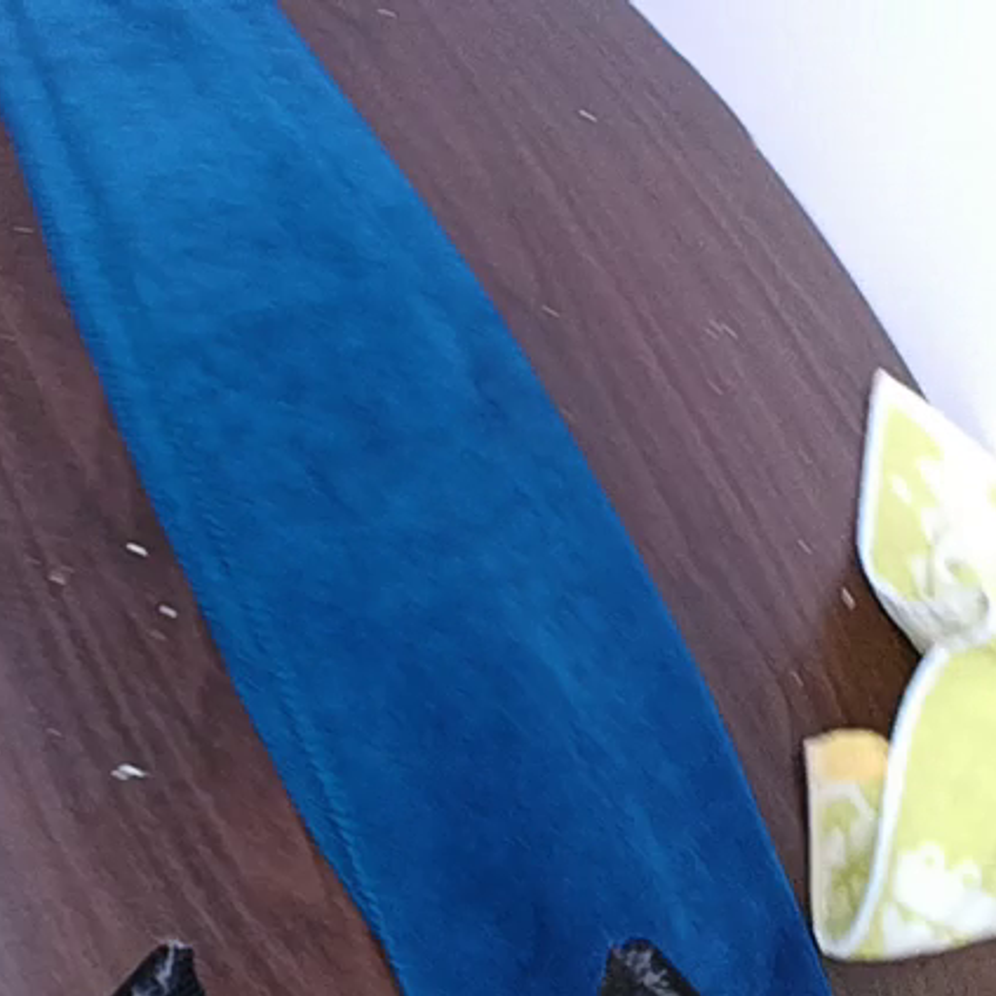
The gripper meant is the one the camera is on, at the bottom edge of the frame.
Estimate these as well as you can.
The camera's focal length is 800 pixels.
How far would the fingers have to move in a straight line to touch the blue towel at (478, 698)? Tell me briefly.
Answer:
About 15.9 cm.
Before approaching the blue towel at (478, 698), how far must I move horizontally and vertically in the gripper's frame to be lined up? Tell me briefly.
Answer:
It's 2.5 cm right and 5.3 cm down.
